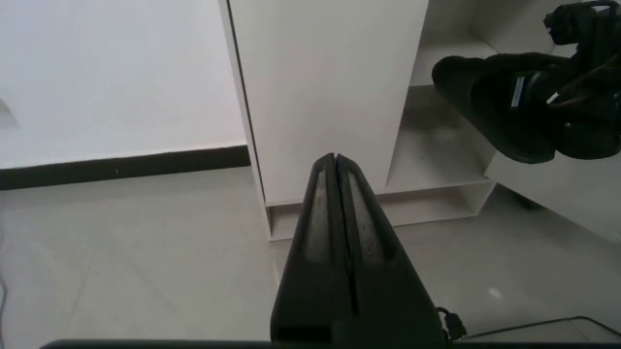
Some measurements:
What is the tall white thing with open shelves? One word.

Cabinet

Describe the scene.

A dark gripper points into a room with a pale, glossy floor and a white wall with a black strip along its base. A white cabinet stands ahead, with a closed panel on the left and open shelves on the right. A dark object juts in from the upper right, and a thin black cable lies near the bottom.

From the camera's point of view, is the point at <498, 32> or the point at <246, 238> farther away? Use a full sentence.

As for the point at <246, 238> and the point at <498, 32>, the farther away is the point at <246, 238>.

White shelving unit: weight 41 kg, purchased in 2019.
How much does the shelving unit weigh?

41 kg

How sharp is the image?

The image is a little soft, with little fine detail.

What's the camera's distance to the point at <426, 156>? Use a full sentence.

The camera sees the point at <426, 156> at a depth of 69.8 centimetres.

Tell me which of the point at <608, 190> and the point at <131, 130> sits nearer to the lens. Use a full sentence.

Of the point at <608, 190> and the point at <131, 130>, the lower depth value goes to the point at <608, 190>.

